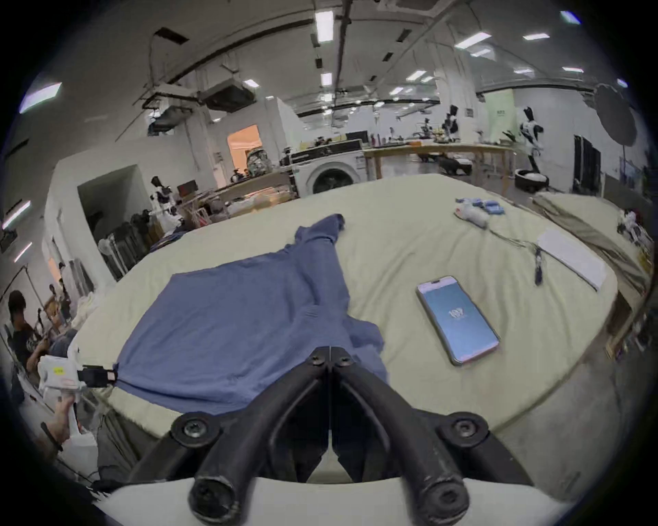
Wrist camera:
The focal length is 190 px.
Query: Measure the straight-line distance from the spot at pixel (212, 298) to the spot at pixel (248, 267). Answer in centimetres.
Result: My estimate is 12.5 centimetres.
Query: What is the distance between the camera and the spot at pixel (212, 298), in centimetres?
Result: Close to 40.4 centimetres.
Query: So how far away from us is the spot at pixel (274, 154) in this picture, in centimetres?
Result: It's roughly 551.6 centimetres from the lens.
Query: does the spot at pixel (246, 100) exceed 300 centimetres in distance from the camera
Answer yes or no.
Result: Yes.
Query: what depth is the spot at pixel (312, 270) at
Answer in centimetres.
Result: The camera is 37.4 centimetres from the spot at pixel (312, 270).
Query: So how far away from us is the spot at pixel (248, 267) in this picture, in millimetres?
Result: It's about 483 millimetres away.
